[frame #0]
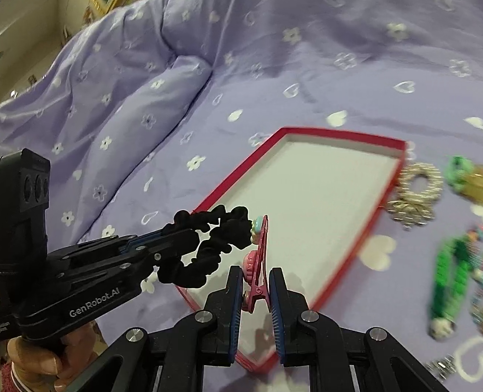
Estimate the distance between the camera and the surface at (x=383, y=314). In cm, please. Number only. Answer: 13.4
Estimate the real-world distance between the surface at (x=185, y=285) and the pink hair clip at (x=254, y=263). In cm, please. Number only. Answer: 6.6
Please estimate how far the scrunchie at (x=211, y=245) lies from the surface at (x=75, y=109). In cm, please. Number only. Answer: 76.7
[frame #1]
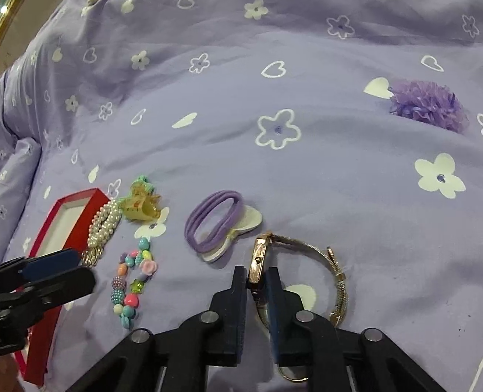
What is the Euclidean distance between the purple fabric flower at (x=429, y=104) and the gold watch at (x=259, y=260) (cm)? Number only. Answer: 19.1
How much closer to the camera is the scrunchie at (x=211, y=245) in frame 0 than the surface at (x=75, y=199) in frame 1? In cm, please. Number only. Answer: 15.1
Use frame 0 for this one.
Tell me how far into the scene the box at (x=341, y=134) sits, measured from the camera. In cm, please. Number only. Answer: 29.2
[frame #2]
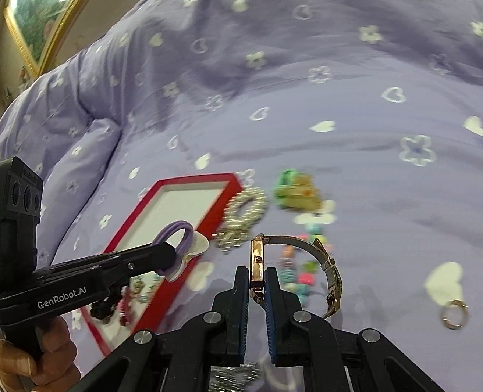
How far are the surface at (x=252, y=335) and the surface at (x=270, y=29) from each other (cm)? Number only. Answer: 52.8
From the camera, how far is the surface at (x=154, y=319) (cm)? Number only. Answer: 20.5
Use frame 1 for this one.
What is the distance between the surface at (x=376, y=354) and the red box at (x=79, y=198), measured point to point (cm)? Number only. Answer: 40.9
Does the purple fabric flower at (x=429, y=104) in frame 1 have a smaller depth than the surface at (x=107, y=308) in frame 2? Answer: Yes.
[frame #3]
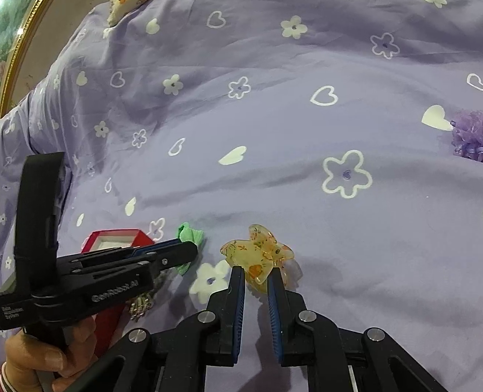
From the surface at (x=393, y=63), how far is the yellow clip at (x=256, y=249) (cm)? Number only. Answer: 31.6
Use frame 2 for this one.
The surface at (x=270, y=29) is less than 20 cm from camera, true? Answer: No.
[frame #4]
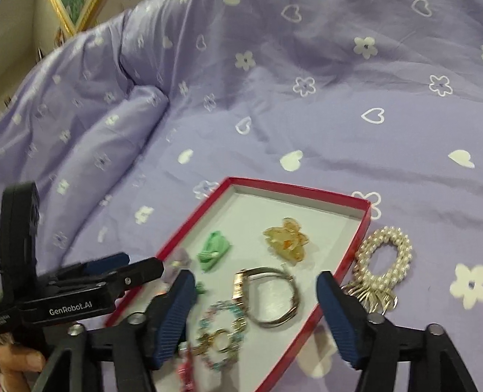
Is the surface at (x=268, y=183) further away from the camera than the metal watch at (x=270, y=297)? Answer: Yes.
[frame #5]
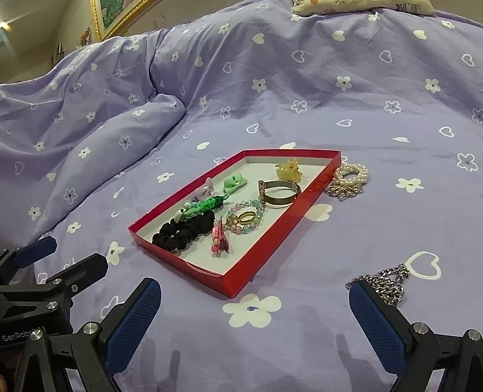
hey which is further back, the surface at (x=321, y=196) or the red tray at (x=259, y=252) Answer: surface at (x=321, y=196)
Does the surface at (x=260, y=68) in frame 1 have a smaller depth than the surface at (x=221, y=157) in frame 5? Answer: Yes.
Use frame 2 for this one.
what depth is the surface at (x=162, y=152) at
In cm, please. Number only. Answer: 54.5
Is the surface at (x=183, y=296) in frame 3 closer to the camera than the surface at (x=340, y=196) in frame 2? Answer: Yes.
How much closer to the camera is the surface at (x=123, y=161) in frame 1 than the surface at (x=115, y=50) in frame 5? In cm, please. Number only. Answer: 43.4
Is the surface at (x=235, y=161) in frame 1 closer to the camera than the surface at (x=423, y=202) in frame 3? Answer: No.
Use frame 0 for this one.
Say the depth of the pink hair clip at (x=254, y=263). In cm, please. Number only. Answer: 12.4
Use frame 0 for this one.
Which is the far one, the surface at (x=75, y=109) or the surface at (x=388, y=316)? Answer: surface at (x=75, y=109)
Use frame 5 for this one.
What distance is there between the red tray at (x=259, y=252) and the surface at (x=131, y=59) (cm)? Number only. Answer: 104.1
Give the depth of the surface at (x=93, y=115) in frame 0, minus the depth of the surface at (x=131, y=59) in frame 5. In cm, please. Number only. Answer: -17.5
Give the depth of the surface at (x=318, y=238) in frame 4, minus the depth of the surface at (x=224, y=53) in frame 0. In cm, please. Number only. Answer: -38.0
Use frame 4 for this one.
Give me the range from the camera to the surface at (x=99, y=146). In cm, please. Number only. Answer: 54.5
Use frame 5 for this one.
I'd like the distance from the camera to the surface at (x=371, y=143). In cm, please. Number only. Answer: 36.9
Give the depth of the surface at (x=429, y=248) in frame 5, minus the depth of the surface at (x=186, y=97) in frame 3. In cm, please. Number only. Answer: -24.0
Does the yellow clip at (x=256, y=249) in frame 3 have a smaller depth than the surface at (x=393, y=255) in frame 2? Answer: Yes.
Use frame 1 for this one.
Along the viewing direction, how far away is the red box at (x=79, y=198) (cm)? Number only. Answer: 30.9
